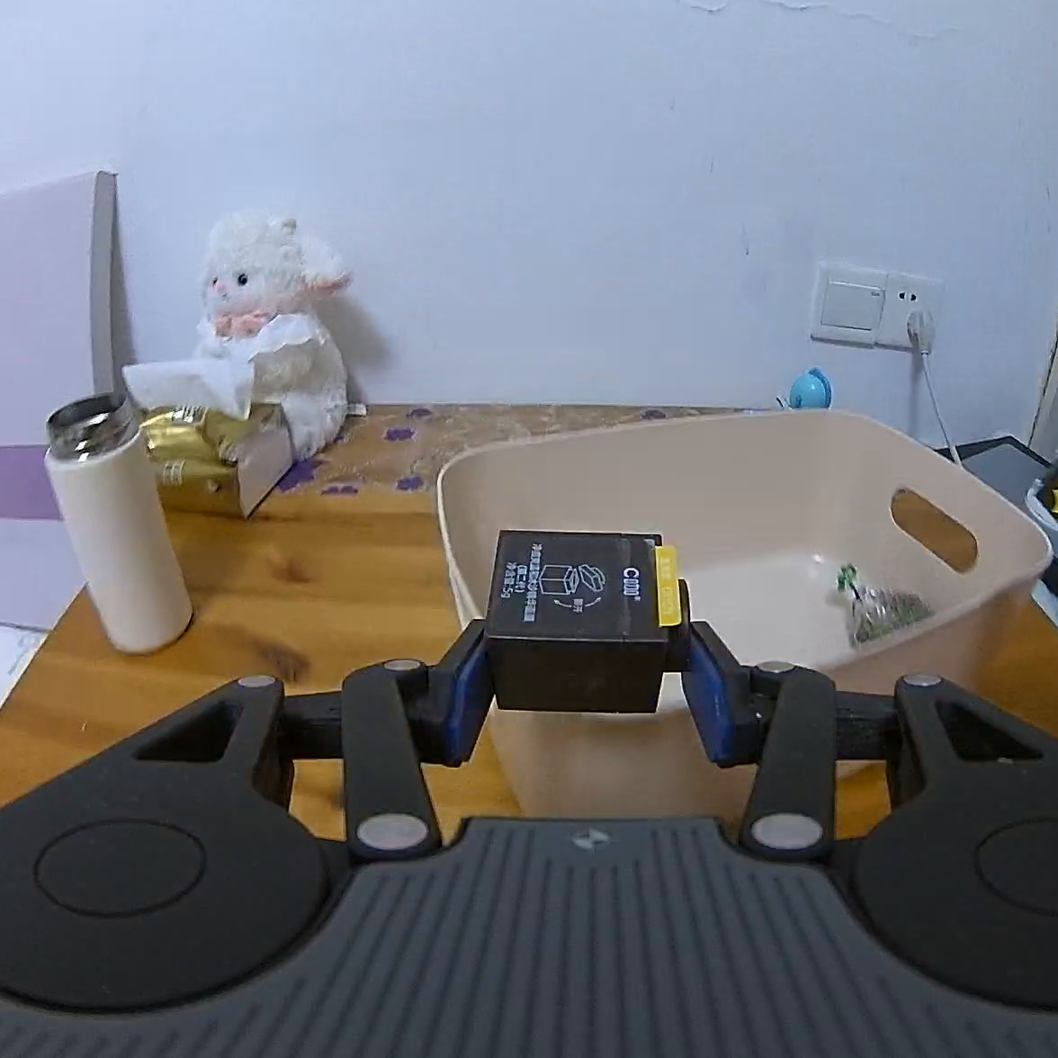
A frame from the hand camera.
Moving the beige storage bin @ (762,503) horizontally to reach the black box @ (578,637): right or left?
Left.
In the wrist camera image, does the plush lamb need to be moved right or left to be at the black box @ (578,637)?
Right.
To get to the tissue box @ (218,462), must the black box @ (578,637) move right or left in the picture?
Left.
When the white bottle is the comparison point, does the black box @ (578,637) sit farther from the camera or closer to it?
Closer.
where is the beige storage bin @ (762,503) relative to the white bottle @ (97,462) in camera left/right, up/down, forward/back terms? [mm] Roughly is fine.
Right: 379 mm, down: 26 mm and forward: 159 mm.
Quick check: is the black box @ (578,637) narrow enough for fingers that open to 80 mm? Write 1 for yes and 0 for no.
1
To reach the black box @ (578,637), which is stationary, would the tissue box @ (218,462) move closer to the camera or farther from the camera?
Closer.
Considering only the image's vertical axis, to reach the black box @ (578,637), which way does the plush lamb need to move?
Down.
